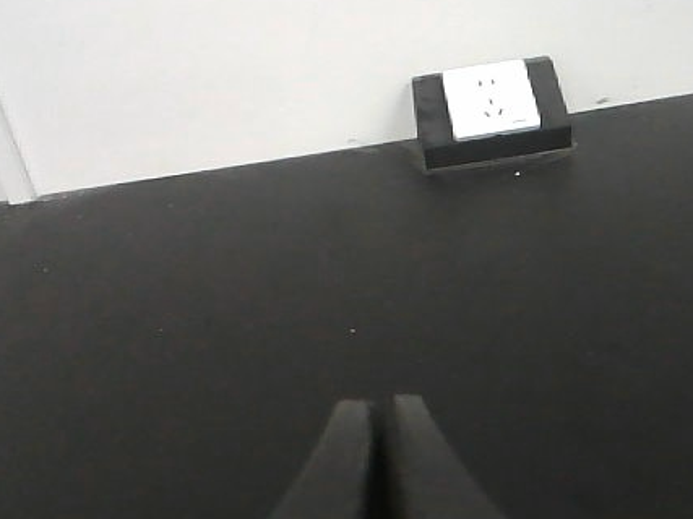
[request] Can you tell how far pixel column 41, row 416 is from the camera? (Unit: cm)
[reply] 54.3
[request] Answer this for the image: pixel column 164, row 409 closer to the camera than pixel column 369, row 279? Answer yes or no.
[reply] Yes.
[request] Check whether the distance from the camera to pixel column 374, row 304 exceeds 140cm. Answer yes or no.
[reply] No.
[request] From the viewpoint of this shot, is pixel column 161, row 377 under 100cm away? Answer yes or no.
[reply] Yes.
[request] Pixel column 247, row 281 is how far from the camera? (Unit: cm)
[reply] 65.5
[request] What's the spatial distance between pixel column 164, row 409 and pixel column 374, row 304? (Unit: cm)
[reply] 16.7
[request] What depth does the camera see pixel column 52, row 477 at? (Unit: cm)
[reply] 48.8
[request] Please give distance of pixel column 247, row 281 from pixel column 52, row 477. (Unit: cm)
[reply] 22.2
